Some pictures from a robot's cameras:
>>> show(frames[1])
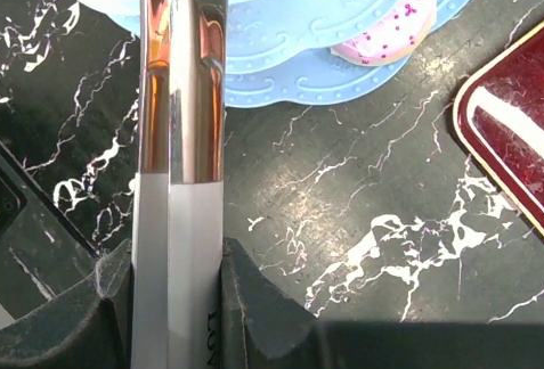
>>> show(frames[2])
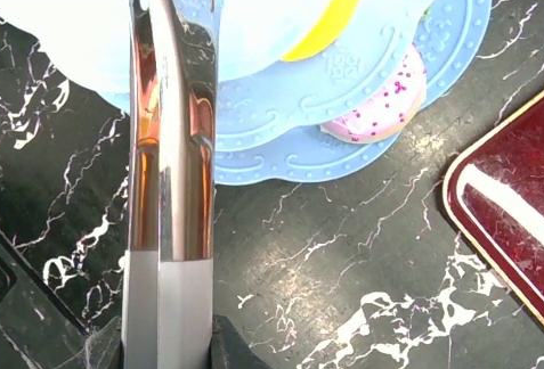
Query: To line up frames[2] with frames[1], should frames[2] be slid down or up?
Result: Up.
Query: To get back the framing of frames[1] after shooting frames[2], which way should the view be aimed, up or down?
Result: Down.
